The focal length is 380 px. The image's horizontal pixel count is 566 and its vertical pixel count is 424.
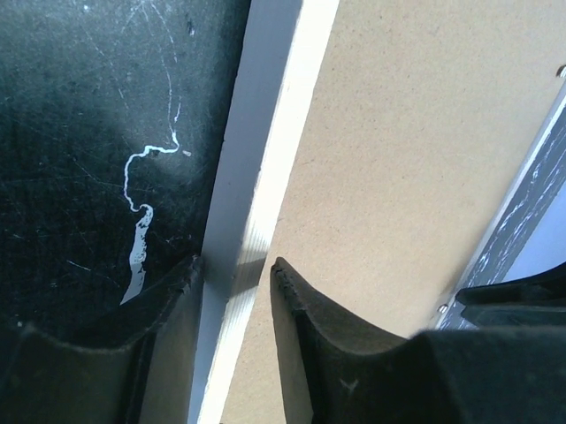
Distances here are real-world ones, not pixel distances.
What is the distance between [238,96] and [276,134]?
0.018 metres

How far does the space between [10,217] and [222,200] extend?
0.216ft

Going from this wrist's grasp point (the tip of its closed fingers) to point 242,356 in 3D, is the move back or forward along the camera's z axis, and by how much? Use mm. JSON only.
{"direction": "forward", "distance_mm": 52}

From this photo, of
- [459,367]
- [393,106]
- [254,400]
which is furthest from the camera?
[254,400]

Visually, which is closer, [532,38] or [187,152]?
[187,152]

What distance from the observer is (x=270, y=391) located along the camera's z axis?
243 millimetres

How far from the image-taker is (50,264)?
0.104m

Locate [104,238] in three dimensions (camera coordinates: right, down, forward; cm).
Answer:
(-5.6, 0.8, 11.4)

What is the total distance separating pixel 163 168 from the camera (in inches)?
4.61

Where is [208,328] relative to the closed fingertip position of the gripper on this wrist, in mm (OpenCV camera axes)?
(-11, 27, 1)

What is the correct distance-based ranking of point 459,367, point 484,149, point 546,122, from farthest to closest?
point 546,122 → point 484,149 → point 459,367

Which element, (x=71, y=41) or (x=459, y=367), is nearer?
(x=459, y=367)

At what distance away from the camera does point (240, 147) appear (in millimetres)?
126

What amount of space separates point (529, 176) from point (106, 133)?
0.491 meters

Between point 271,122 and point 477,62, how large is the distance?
0.537ft

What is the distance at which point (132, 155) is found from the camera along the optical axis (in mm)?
108

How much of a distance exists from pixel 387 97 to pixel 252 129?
85mm

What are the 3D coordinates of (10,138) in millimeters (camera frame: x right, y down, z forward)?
(-64, -18, 83)

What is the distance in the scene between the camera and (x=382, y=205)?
0.226 m

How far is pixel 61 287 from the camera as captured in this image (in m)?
0.110

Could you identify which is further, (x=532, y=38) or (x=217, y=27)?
(x=532, y=38)

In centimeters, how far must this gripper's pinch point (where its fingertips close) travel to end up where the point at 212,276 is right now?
1.1

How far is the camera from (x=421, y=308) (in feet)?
1.230

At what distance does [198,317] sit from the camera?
13.4cm

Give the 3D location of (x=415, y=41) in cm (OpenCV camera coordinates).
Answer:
(5.7, -7.5, 17.5)

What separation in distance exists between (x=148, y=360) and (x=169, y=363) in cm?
1.8

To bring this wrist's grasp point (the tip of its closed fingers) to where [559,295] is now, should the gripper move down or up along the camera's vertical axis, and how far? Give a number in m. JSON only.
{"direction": "down", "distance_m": 0.057}
